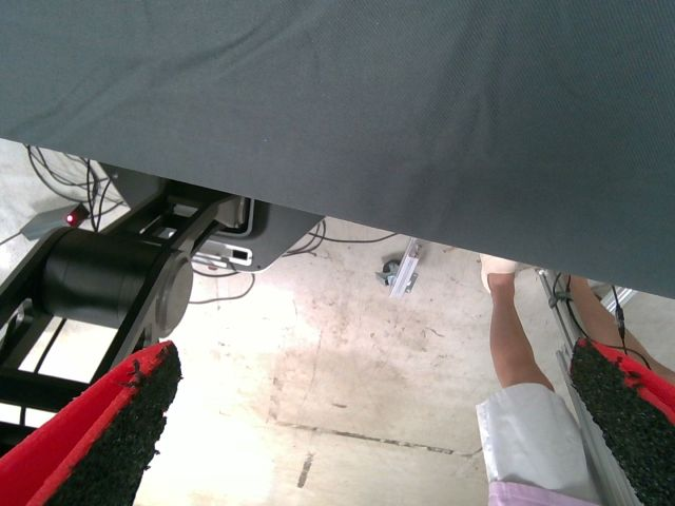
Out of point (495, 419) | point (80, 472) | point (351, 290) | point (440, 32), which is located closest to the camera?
point (80, 472)

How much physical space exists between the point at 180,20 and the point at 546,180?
0.193 meters

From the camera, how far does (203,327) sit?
1727mm

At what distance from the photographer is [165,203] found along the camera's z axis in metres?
0.786

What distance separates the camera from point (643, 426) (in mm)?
74

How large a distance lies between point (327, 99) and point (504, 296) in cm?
121.4

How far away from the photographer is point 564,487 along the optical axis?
792mm

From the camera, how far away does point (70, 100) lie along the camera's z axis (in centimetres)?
20.6

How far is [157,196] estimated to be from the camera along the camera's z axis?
75.7 centimetres

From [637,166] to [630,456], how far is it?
0.176m

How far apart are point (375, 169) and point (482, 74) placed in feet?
0.220

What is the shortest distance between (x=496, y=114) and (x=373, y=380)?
178.9cm

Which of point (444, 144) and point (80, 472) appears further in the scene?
point (444, 144)

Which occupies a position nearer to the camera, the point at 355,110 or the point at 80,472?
the point at 80,472

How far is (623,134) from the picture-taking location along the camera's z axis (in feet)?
0.628

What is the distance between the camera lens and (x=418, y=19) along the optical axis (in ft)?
0.555

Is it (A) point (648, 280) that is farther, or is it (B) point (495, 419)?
(B) point (495, 419)

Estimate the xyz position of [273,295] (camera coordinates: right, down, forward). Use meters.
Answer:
(-0.254, 0.135, 1.568)

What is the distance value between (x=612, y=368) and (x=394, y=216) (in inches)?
6.37

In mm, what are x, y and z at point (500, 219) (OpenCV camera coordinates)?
(91, -23, 229)

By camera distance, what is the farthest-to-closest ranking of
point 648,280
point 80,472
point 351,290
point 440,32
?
point 351,290 > point 648,280 > point 440,32 > point 80,472

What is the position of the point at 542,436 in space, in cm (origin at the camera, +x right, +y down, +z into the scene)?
(43.6, 38.0, 86.6)

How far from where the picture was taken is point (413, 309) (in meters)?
1.543
